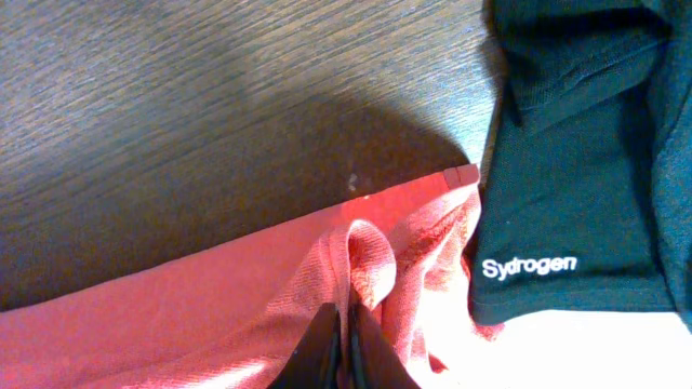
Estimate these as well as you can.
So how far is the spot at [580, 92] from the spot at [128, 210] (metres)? ~0.217 metres
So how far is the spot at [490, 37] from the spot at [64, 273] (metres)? ~0.261 metres
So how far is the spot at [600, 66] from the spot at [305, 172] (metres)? ~0.126 metres
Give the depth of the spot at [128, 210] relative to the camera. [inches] ~7.3 inches
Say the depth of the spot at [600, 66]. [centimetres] ~12.8 centimetres
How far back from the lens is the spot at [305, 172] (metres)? ~0.171 metres
